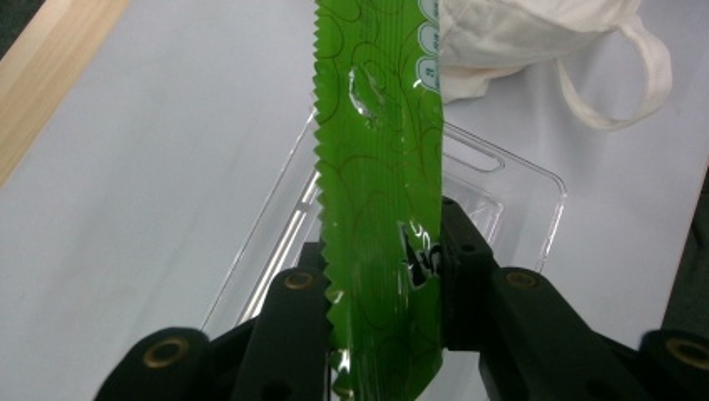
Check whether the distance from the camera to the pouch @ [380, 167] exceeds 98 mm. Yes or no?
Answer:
no
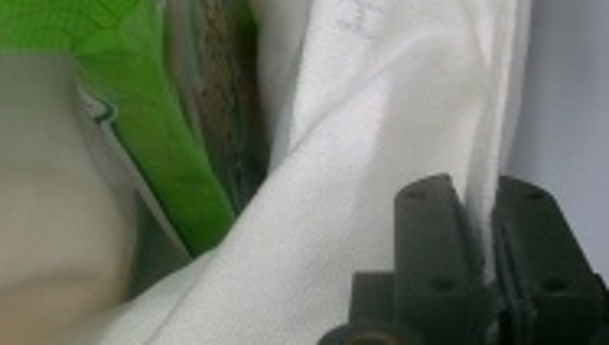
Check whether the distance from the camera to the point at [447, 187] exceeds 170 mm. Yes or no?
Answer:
no
